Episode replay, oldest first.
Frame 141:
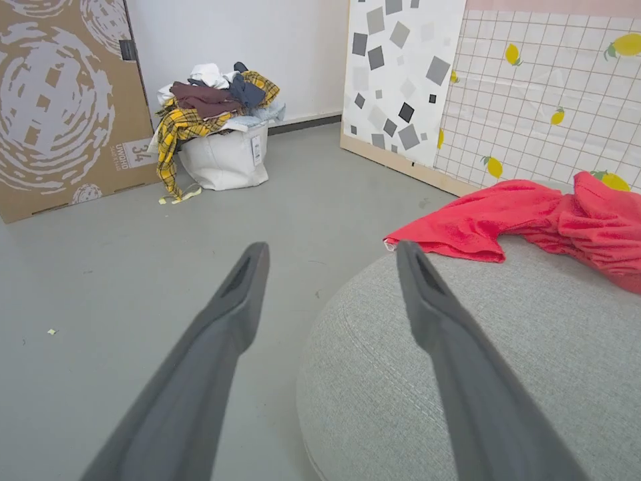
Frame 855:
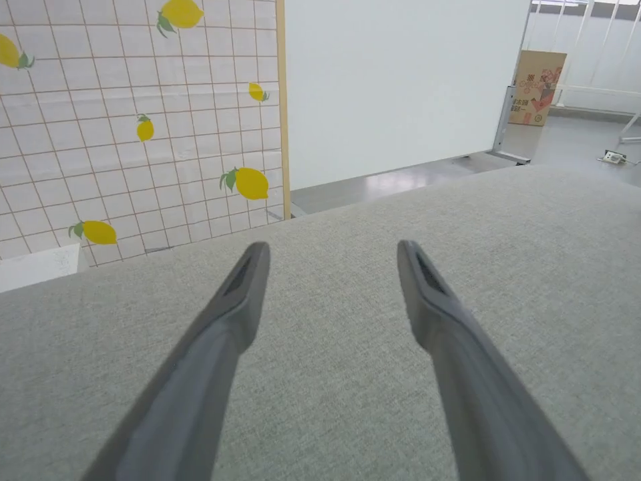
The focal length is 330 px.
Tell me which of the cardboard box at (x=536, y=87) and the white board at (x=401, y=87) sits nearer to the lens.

The white board.

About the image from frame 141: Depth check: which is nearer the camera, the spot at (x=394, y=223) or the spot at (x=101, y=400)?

The spot at (x=101, y=400).

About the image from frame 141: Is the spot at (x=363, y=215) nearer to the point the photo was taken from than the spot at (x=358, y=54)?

Yes.

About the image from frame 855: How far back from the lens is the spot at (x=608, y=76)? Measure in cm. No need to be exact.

249cm.

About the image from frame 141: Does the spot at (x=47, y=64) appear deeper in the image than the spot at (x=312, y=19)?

No.

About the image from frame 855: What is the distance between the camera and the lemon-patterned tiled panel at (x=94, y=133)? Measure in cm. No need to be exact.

59cm.

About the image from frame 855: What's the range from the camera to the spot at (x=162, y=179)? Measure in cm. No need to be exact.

69cm.

